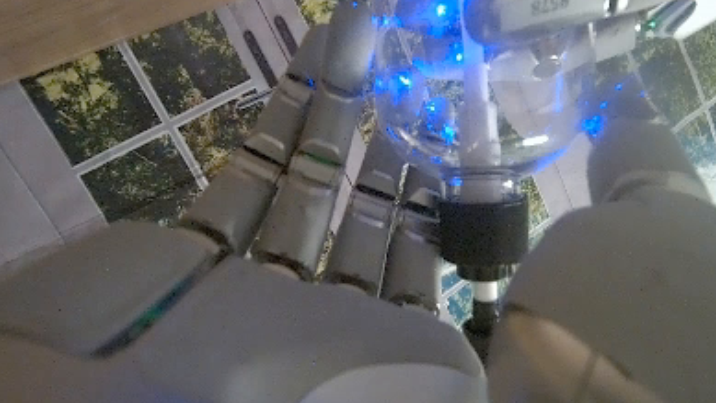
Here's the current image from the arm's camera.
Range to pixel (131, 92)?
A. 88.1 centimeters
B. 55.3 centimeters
B

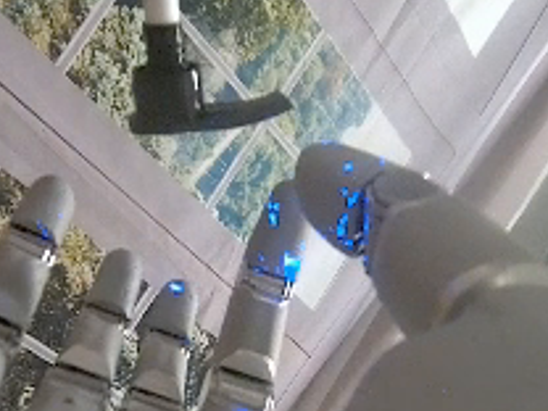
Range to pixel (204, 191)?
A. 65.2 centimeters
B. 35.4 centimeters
A

